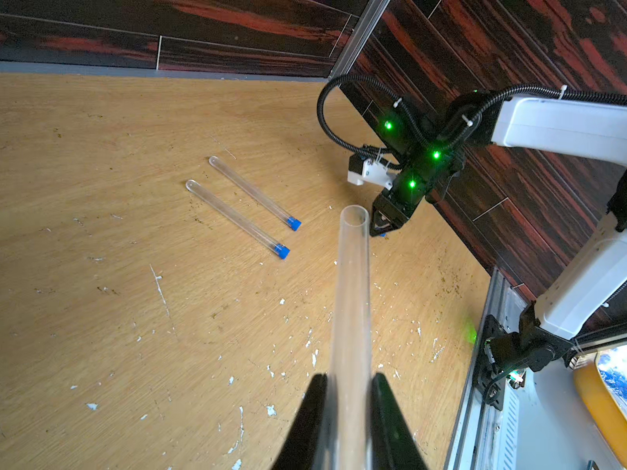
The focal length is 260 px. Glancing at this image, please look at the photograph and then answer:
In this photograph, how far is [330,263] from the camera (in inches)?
17.12

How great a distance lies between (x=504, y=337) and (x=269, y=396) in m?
0.463

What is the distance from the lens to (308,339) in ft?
1.154

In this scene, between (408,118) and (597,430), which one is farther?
(597,430)

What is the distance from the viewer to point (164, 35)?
0.428m

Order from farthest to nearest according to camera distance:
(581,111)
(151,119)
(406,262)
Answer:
(406,262)
(151,119)
(581,111)

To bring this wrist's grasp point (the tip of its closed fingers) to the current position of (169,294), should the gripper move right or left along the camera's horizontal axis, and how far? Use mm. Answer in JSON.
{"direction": "left", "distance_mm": 164}

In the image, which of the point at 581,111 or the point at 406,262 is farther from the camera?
the point at 406,262

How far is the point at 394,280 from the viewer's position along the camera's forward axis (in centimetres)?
49.4

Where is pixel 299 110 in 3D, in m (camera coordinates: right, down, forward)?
(-0.027, -0.271, 0.625)

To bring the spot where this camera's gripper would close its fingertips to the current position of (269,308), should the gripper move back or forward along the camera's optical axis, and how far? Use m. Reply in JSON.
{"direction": "forward", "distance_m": 0.253}

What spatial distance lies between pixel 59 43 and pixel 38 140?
0.428 feet

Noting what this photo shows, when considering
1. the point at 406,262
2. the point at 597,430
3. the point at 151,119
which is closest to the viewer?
the point at 151,119

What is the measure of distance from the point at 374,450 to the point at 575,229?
79.9 cm

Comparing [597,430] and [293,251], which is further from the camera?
[597,430]

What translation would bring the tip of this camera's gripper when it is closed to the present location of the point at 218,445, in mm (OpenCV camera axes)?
(-100, 134, 164)

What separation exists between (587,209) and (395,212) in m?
0.509

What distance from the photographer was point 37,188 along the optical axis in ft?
0.982

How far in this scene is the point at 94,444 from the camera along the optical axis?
226 millimetres

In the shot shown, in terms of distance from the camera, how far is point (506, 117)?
0.991ft

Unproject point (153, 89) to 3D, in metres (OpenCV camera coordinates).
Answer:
(-0.242, -0.209, 0.440)

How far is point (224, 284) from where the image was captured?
33.6 centimetres

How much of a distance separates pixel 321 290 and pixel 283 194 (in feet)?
0.556

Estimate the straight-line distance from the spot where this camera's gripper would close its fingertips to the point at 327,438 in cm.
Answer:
2.3

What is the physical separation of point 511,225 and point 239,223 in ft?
2.266

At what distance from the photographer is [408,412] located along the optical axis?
368 mm

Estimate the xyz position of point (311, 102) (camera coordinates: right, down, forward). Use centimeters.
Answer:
(-0.1, -31.0, 66.9)
